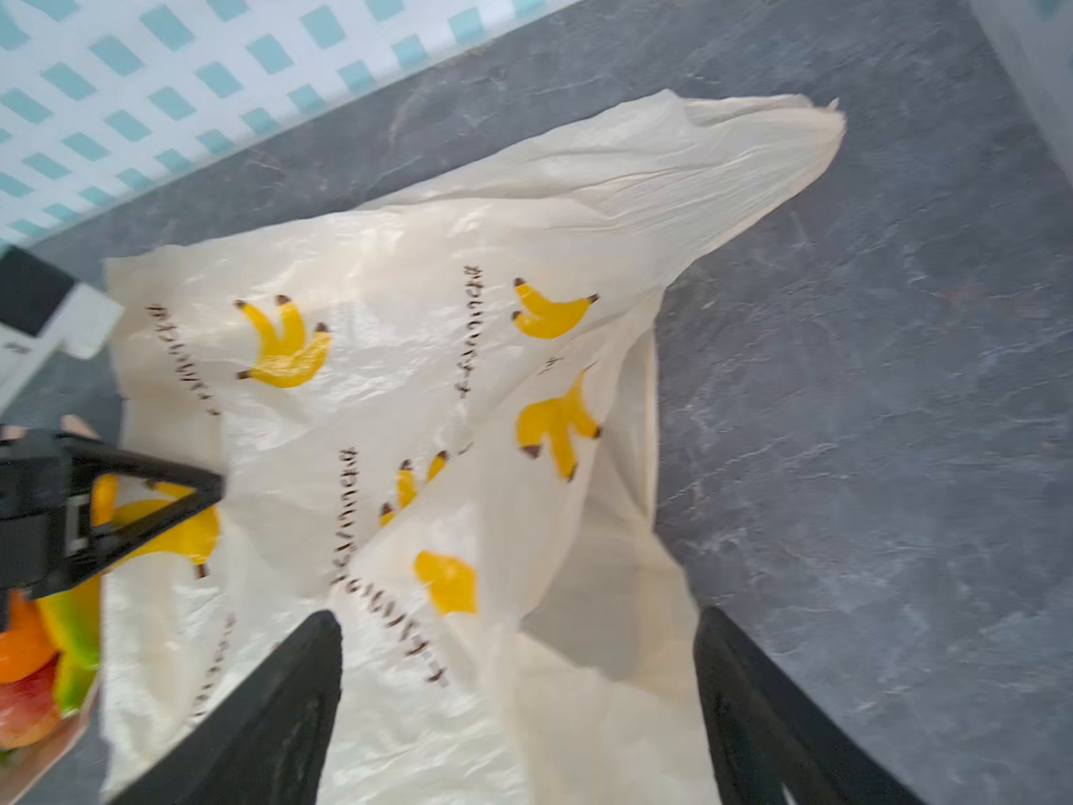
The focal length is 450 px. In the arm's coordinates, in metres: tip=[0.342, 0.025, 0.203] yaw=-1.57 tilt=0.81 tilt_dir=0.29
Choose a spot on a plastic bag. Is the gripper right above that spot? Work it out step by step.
Plastic bag: at (400, 359)
Where the gripper would land: (606, 571)
Gap right in the picture ≈ -0.130 m
Gap up in the picture ≈ 0.131 m
Picture right, in the arm's axes = (cos(yaw), sin(yaw)) = (cos(-1.57), sin(-1.57)) = (0.001, -1.000)
Picture up, in the arm's axes = (-sin(yaw), cos(yaw)) = (1.000, 0.001)
Move = gap right × picture right + gap up × picture up = -0.130 × (0.001, -1.000) + 0.131 × (1.000, 0.001) = (0.131, 0.130) m
Goal = tip + move = (0.342, 0.025) + (0.131, 0.130) = (0.473, 0.155) m
Length of the move = √(0.131² + 0.130²) = 0.185 m
Lined up (within 0.02 m)? 0.185 ≥ 0.02, so no
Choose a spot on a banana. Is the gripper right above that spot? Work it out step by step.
Banana: at (288, 361)
Where the gripper would land: (606, 571)
Gap right in the picture ≈ -0.205 m
Gap up in the picture ≈ 0.130 m
Picture right, in the arm's axes = (cos(yaw), sin(yaw)) = (cos(-1.57), sin(-1.57)) = (0.001, -1.000)
Picture up, in the arm's axes = (-sin(yaw), cos(yaw)) = (1.000, 0.001)
Move = gap right × picture right + gap up × picture up = -0.205 × (0.001, -1.000) + 0.130 × (1.000, 0.001) = (0.130, 0.205) m
Goal = tip + move = (0.342, 0.025) + (0.130, 0.205) = (0.472, 0.230) m
Length of the move = √(0.130² + 0.205²) = 0.243 m
Lined up (within 0.02 m)? 0.243 ≥ 0.02, so no
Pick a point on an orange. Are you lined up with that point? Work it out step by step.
Orange: at (2, 658)
Where the gripper would land: (606, 571)
Gap right in the picture ≈ -0.383 m
Gap up in the picture ≈ -0.049 m
Picture right, in the arm's axes = (cos(yaw), sin(yaw)) = (cos(-1.57), sin(-1.57)) = (0.001, -1.000)
Picture up, in the arm's axes = (-sin(yaw), cos(yaw)) = (1.000, 0.001)
Move = gap right × picture right + gap up × picture up = -0.383 × (0.001, -1.000) + (-0.049) × (1.000, 0.001) = (-0.049, 0.383) m
Goal = tip + move = (0.342, 0.025) + (-0.049, 0.383) = (0.293, 0.408) m
Length of the move = √((-0.049)² + 0.383²) = 0.386 m
Lined up (within 0.02 m)? 0.386 ≥ 0.02, so no
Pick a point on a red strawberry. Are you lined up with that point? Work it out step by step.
Red strawberry: at (15, 716)
Where the gripper would land: (606, 571)
Gap right in the picture ≈ -0.390 m
Gap up in the picture ≈ -0.086 m
Picture right, in the arm's axes = (cos(yaw), sin(yaw)) = (cos(-1.57), sin(-1.57)) = (0.001, -1.000)
Picture up, in the arm's axes = (-sin(yaw), cos(yaw)) = (1.000, 0.001)
Move = gap right × picture right + gap up × picture up = -0.390 × (0.001, -1.000) + (-0.086) × (1.000, 0.001) = (-0.086, 0.390) m
Goal = tip + move = (0.342, 0.025) + (-0.086, 0.390) = (0.256, 0.415) m
Length of the move = √((-0.086)² + 0.390²) = 0.399 m
Lined up (within 0.02 m)? 0.399 ≥ 0.02, so no
